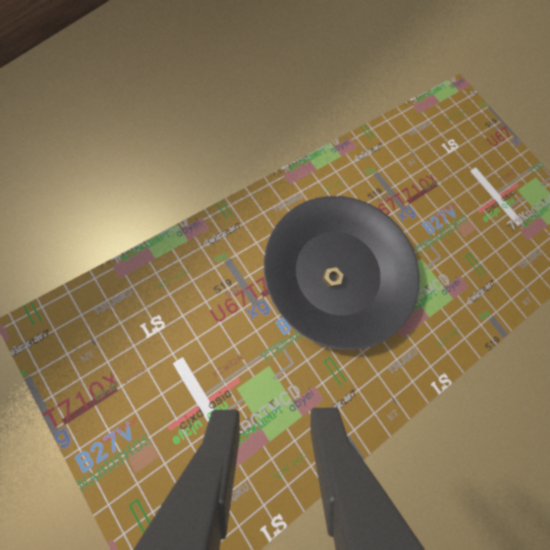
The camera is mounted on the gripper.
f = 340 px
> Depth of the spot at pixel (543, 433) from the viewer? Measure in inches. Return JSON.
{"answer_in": 14.9}
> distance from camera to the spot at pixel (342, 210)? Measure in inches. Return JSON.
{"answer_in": 16.0}
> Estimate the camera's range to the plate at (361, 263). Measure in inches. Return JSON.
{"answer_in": 15.8}
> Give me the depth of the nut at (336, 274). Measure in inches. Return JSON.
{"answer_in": 15.3}
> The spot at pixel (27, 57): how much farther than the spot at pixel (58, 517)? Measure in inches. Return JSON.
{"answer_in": 5.0}
